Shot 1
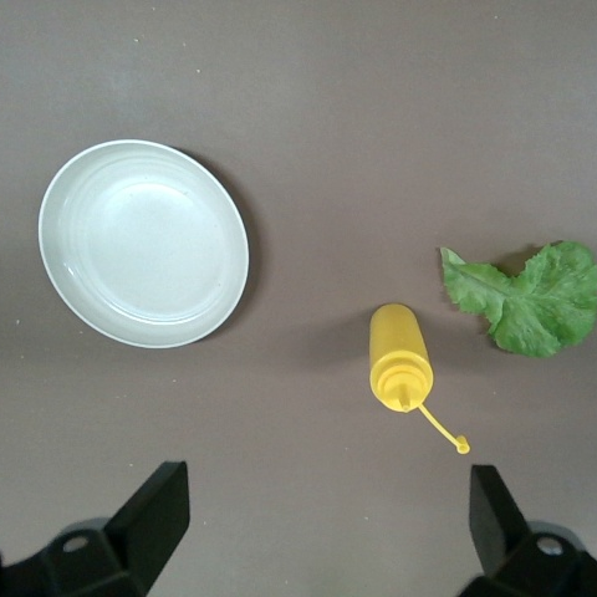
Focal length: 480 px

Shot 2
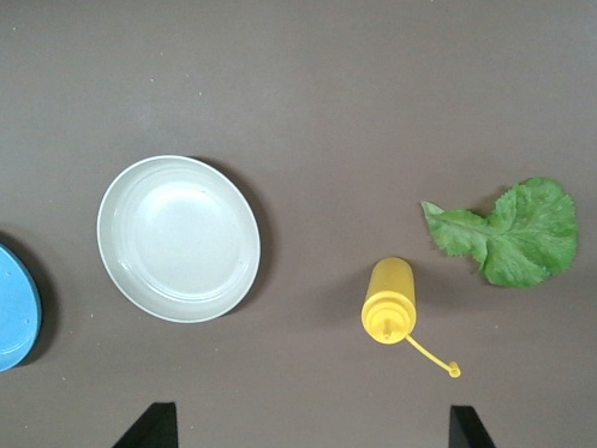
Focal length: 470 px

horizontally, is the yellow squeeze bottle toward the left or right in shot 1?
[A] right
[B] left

A

